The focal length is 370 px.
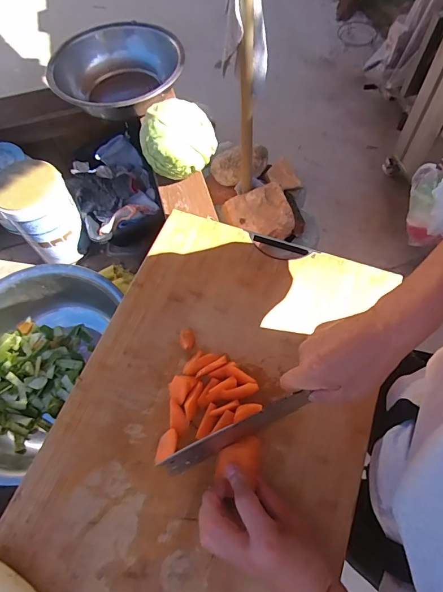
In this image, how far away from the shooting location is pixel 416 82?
1.363 metres

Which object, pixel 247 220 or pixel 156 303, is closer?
pixel 156 303

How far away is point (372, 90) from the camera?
179.4 centimetres

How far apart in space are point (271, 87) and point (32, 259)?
5.243 feet

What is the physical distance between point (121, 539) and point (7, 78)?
2.275 metres

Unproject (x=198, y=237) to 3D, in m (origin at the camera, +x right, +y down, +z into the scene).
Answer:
(-0.035, -0.089, 0.557)

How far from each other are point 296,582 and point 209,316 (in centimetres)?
29.9

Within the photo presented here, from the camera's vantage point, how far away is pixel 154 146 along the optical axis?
566 mm

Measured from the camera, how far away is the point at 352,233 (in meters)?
1.427

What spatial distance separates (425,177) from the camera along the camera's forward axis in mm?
1103

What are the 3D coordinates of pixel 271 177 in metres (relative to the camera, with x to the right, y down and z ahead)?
(0.150, -0.355, 1.102)

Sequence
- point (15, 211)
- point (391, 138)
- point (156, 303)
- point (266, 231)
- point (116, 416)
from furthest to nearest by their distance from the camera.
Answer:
point (391, 138) > point (266, 231) > point (15, 211) > point (156, 303) > point (116, 416)

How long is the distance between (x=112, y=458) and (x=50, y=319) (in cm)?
38.4

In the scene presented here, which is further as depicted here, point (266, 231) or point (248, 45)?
point (266, 231)

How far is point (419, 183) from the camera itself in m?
1.130

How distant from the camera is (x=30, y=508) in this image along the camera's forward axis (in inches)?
16.18

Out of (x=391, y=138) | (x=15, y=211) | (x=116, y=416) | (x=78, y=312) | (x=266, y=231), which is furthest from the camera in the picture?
(x=391, y=138)

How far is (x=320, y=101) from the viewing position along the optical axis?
187.5cm

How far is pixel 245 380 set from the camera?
44.4 centimetres

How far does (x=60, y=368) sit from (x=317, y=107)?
1.783 meters

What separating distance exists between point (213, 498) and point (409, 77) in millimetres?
1586

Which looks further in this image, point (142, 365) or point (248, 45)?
point (248, 45)

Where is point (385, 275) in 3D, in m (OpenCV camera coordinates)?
(0.226, -0.029, 0.508)
